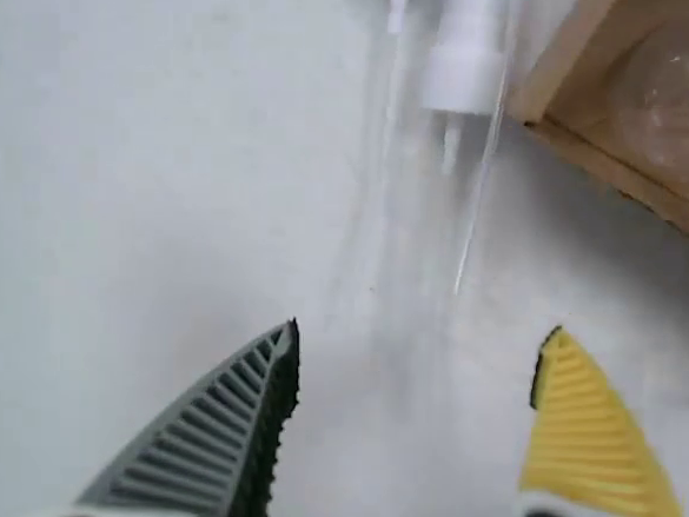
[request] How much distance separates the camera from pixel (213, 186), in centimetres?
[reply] 20.1
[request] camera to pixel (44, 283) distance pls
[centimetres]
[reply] 23.5
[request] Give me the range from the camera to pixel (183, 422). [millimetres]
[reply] 94
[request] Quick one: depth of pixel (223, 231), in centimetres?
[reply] 20.6
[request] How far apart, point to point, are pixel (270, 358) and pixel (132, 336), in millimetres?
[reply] 139
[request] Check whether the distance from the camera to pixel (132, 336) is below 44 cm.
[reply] yes
